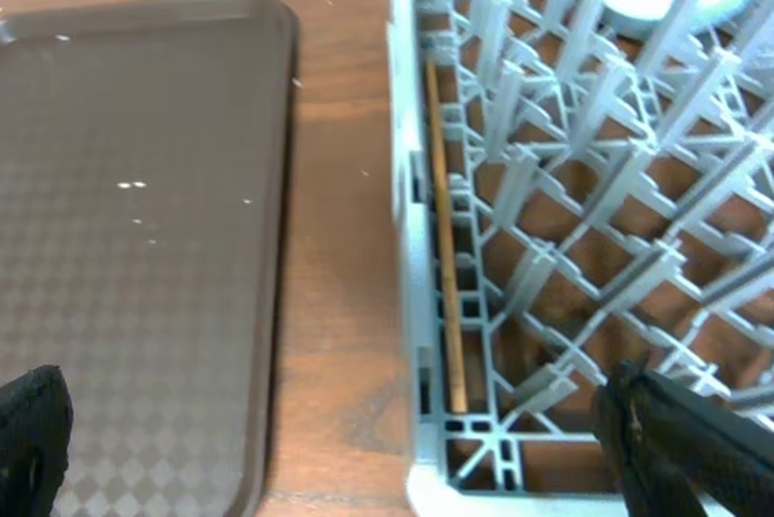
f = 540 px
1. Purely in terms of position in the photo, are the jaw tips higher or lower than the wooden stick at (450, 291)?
lower
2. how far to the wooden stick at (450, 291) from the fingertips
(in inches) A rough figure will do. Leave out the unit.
9
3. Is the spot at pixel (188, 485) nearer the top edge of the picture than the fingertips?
no
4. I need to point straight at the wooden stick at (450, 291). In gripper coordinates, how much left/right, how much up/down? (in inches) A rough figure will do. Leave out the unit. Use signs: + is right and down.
(3, 4)
